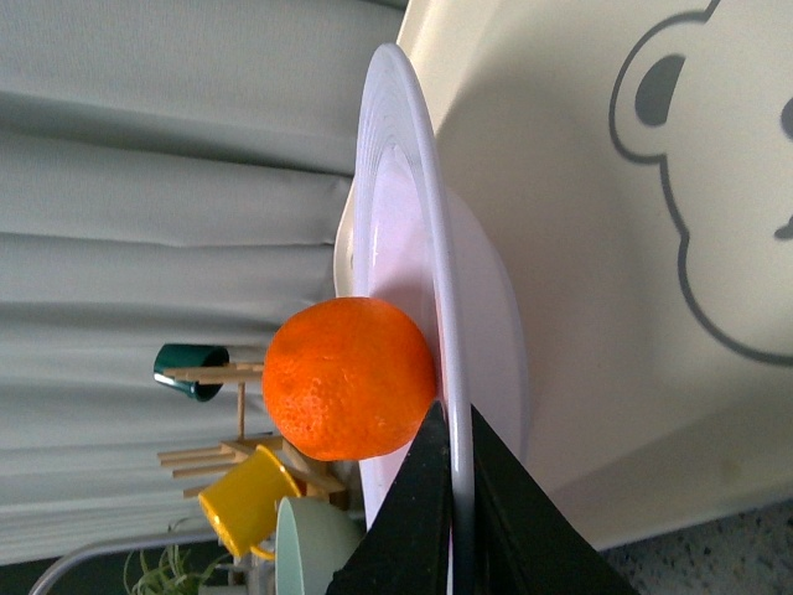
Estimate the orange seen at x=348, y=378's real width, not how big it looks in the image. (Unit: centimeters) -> roughly 5.5 centimeters
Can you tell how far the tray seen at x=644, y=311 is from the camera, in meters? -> The camera is 0.117 meters from the tray seen at x=644, y=311.
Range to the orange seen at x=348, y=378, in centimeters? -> Approximately 14.5 centimeters.
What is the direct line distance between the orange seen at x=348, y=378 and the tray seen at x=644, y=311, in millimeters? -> Around 81 millimeters, point to point.
